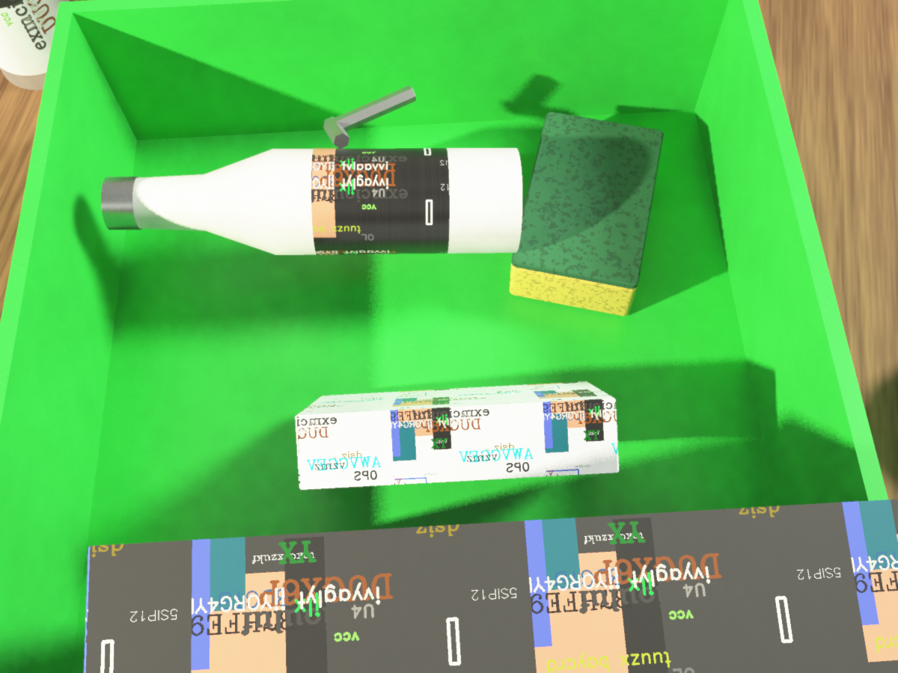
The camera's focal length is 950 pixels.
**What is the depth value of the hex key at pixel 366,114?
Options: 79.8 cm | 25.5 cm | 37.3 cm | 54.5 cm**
54.5 cm

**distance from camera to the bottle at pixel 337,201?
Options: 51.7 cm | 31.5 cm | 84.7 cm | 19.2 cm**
51.7 cm

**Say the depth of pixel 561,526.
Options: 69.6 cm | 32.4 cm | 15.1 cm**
32.4 cm

